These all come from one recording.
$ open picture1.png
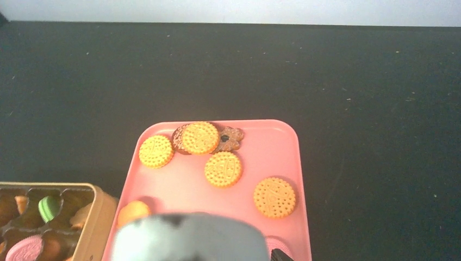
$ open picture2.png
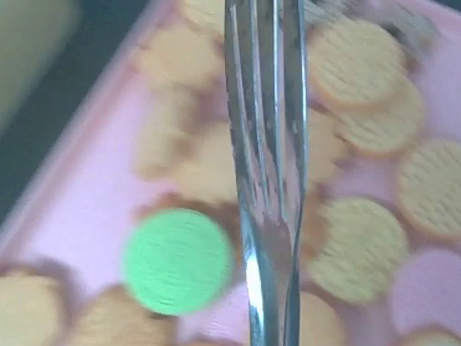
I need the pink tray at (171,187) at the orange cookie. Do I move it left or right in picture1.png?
right
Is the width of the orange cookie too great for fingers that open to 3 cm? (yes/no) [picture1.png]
Yes.
